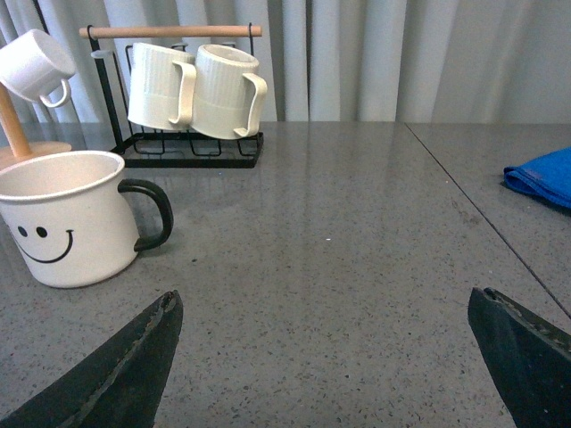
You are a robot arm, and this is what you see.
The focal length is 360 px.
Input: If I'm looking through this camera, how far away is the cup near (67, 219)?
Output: 25.1 centimetres
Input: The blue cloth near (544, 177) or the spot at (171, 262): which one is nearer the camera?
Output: The spot at (171, 262)
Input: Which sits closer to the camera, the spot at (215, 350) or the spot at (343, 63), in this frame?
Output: The spot at (215, 350)
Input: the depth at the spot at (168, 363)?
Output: 9.0 centimetres
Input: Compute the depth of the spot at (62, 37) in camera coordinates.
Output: 65.6 centimetres
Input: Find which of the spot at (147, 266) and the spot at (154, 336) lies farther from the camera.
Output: The spot at (147, 266)
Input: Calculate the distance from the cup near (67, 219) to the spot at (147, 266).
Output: 7.9 centimetres
